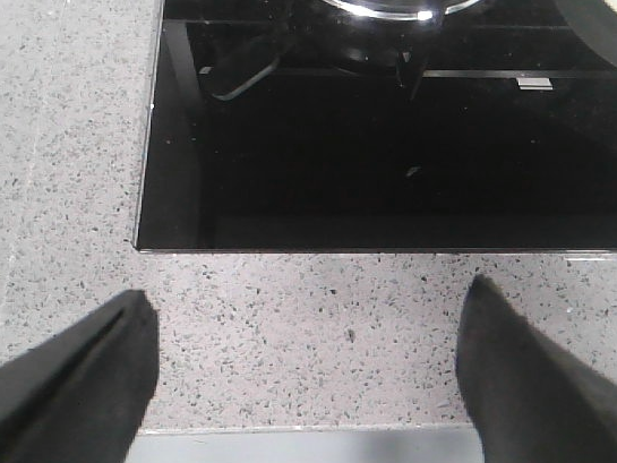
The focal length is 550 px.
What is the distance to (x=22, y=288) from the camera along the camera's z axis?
0.918 feet

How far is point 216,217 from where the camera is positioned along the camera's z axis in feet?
0.961

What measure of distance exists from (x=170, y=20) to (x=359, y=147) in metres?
0.143

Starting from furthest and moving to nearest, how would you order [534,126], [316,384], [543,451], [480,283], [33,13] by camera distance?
[33,13]
[534,126]
[316,384]
[480,283]
[543,451]

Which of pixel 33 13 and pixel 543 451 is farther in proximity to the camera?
pixel 33 13

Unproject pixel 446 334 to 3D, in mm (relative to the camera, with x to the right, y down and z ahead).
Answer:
(69, 51, 279)

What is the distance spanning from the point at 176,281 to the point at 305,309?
0.067m

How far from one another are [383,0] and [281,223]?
15.7cm

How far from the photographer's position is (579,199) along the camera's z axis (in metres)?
0.304

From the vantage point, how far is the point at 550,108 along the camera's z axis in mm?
325

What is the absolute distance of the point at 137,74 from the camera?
1.078 ft

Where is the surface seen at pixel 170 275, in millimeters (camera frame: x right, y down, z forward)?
(-70, 22, 284)

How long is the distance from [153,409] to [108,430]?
180 millimetres

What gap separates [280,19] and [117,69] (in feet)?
0.337

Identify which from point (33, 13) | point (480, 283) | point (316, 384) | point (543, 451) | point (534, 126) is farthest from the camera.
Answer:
point (33, 13)

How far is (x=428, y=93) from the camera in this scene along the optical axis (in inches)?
12.82

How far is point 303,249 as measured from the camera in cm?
28.8

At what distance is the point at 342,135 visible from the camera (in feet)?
1.027

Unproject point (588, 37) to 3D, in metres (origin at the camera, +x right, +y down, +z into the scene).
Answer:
(0.131, -0.090, 0.255)

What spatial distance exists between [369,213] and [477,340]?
189 millimetres

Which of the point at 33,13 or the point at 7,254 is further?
the point at 33,13

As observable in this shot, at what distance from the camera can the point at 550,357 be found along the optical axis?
0.280ft
